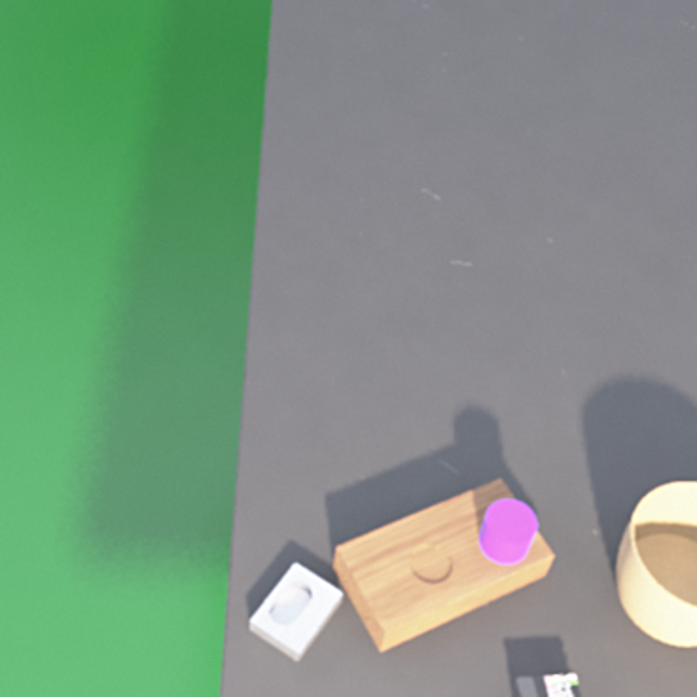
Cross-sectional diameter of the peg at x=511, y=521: 4 cm
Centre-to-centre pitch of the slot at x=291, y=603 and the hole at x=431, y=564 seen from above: 11 cm
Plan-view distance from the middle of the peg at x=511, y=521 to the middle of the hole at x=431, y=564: 6 cm
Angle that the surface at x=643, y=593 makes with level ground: 87°
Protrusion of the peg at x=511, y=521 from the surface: 3 cm
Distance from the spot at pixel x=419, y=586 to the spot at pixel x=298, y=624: 10 cm
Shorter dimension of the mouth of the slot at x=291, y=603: 2 cm
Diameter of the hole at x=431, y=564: 3 cm
